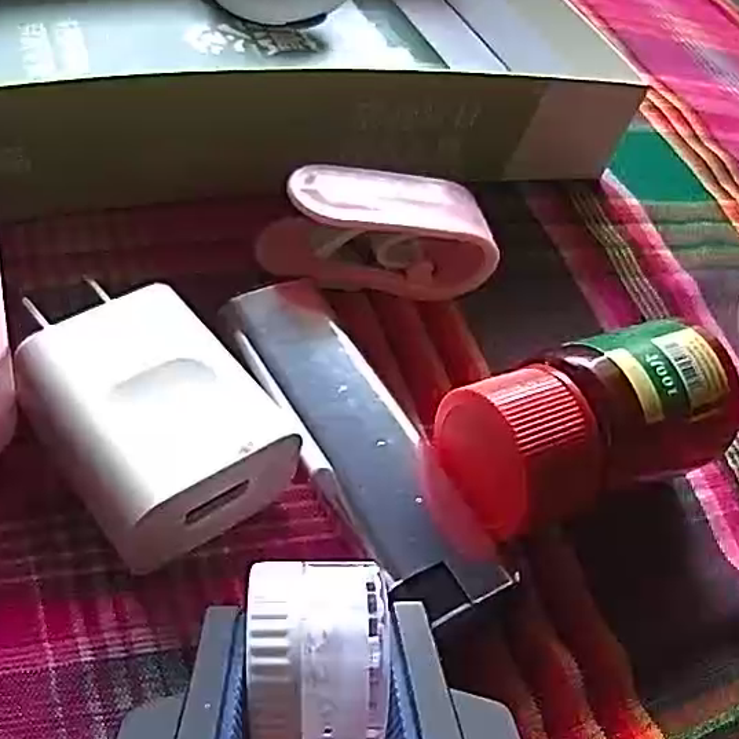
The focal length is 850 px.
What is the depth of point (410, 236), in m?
0.17
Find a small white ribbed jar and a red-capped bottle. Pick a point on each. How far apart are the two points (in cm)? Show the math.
Small white ribbed jar: at (315, 652), depth ≈ 10.3 cm
Red-capped bottle: at (584, 406), depth ≈ 13.6 cm
Offset in the image plane ≈ 5.5 cm
Depth offset = 13.6 - 10.3 = 3.3 cm
Total distance = √(offset in the image plane² + depth offset²) = √(5.5² + 3.3²) = 6.4 cm
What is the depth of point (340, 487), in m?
0.14
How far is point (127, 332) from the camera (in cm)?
13.7
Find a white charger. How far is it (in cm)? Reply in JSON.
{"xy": [158, 421], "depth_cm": 12.7}
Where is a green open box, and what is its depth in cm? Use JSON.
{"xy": [143, 138], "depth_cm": 16.7}
